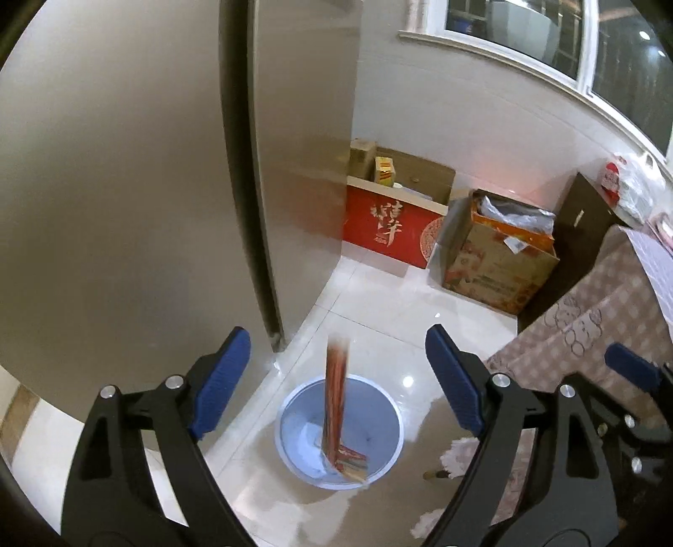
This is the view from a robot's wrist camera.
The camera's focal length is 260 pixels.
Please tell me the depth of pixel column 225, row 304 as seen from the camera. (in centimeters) Roughly 42 centimeters
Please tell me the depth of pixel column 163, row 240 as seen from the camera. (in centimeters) Roughly 26 centimeters
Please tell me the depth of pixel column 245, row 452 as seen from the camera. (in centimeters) Roughly 54 centimeters
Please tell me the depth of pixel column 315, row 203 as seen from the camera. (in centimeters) Roughly 64 centimeters
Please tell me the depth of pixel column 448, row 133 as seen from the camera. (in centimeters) Roughly 89 centimeters
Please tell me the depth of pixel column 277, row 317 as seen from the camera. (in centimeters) Roughly 67 centimeters
